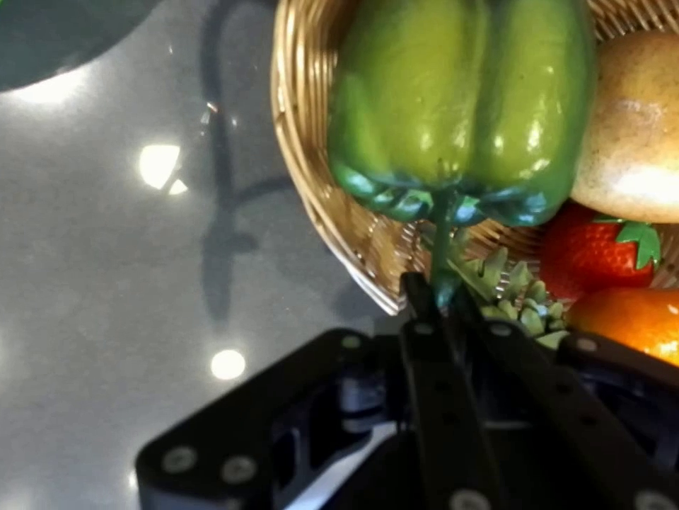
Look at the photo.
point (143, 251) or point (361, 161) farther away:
point (143, 251)
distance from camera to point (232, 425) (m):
0.092
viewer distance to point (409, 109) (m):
0.138
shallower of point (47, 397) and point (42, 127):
point (42, 127)
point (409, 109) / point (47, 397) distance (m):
0.217
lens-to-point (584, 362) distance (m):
0.115
